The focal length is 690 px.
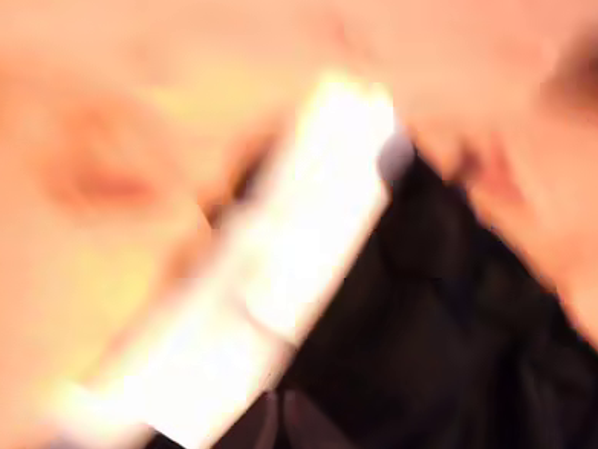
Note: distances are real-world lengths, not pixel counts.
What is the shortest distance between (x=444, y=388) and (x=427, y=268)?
0.07 m

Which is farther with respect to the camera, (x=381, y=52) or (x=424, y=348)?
(x=381, y=52)

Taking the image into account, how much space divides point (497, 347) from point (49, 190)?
9.69 inches

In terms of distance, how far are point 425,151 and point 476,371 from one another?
0.514ft

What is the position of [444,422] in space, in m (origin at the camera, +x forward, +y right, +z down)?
(0.327, 0.069, 0.094)

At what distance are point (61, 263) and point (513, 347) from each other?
0.801 feet

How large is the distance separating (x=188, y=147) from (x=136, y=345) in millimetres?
124

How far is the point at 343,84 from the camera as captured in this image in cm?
45.6

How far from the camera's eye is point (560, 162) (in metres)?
0.51

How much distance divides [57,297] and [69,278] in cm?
1.1

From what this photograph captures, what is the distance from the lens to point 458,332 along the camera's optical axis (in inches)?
14.24

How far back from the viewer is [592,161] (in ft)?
1.74

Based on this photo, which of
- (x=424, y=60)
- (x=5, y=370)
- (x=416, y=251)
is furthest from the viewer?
(x=424, y=60)

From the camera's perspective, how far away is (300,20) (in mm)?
473

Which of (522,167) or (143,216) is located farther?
(522,167)

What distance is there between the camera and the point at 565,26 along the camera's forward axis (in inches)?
24.43

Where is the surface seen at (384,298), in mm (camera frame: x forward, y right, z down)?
(349, 43, 38)

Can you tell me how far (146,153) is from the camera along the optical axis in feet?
1.18

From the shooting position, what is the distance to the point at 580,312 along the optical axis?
437 millimetres

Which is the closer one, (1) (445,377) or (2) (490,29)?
(1) (445,377)

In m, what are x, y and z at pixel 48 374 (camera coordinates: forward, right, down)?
(0.276, -0.103, 0.062)

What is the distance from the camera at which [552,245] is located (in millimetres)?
460

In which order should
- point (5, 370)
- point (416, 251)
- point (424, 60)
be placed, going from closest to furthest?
point (5, 370), point (416, 251), point (424, 60)
